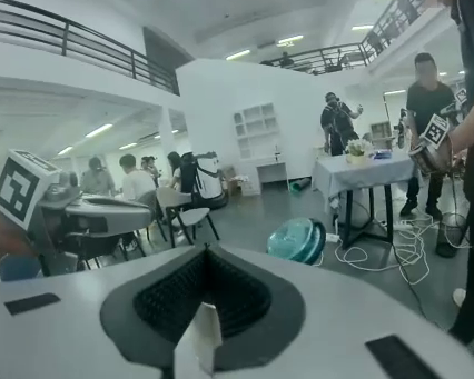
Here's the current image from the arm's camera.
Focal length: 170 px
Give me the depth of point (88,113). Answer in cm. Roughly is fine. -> 270
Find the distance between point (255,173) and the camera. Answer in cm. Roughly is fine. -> 383
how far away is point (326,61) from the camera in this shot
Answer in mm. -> 4781
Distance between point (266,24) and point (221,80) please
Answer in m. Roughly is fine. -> 4.70
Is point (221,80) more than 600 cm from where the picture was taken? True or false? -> False
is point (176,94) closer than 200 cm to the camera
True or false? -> False
